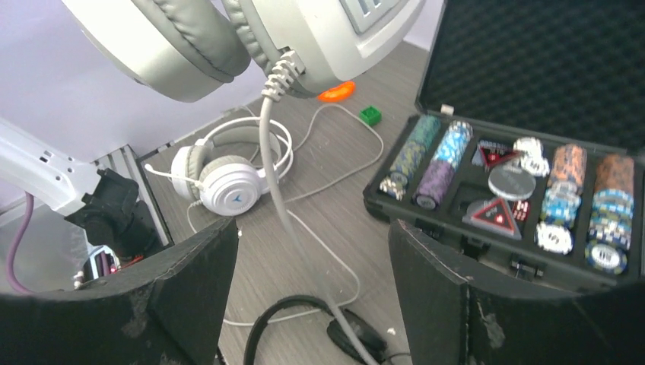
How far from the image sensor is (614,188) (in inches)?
16.00

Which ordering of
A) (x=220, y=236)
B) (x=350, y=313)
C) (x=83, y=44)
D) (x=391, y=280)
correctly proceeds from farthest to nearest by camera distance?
(x=83, y=44)
(x=391, y=280)
(x=350, y=313)
(x=220, y=236)

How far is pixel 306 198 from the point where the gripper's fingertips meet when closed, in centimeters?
42.0

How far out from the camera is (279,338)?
424 mm

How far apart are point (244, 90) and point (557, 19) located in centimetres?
66.1

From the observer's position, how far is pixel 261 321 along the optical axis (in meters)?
0.429

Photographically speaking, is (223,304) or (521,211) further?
(521,211)

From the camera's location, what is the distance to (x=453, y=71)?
0.569m

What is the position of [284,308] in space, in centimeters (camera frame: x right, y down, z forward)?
(-4.6, 16.4, 44.2)

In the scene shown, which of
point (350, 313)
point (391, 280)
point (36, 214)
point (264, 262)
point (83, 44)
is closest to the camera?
point (350, 313)

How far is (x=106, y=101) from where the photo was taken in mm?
686

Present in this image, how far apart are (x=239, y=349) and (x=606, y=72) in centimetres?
64.0

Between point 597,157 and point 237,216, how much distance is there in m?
0.550

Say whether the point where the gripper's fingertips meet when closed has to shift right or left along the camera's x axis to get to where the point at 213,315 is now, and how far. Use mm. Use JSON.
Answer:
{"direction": "left", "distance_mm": 34}

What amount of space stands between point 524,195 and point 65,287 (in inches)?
28.11

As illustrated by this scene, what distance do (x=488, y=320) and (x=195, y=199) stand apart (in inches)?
21.27

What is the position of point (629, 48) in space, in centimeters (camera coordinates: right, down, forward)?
(43.0, -19.1, 45.1)

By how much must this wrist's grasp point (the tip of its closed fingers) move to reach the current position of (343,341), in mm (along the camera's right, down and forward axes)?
(30, 148, 201)

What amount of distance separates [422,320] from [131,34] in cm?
14.1

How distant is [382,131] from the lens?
2.121 ft

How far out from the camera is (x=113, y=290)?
0.069 metres

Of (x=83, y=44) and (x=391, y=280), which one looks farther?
(x=83, y=44)

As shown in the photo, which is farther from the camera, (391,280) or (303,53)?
(391,280)

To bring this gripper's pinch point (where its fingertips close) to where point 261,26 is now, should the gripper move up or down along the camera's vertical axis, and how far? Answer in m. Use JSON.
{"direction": "up", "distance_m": 0.079}

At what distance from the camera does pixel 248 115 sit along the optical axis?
2.485 ft

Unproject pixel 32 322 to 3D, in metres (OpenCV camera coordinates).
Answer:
(-0.041, 0.019, 0.047)

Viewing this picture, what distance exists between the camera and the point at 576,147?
1.495 feet
